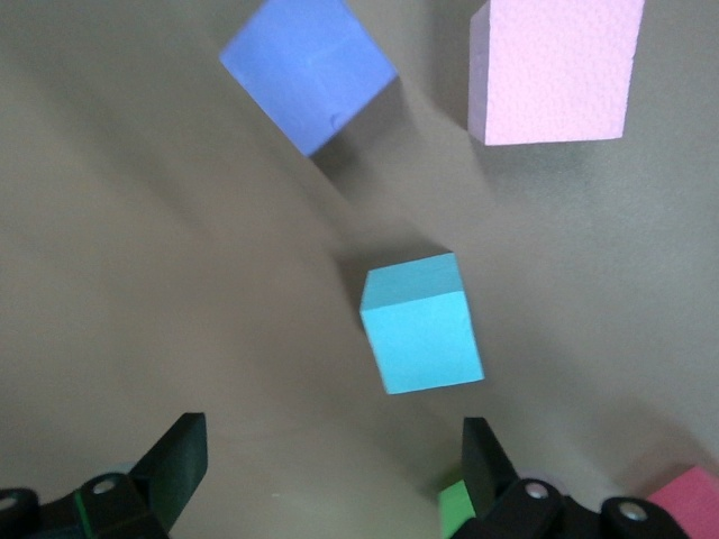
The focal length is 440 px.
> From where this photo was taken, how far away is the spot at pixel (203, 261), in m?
0.307 m
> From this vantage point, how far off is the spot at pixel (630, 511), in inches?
3.7 in
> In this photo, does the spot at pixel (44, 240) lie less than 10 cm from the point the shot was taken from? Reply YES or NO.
NO
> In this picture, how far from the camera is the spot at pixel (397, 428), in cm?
35.1 cm
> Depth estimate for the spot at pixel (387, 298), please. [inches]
9.8 in
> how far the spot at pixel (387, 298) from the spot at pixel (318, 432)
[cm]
17.2 cm
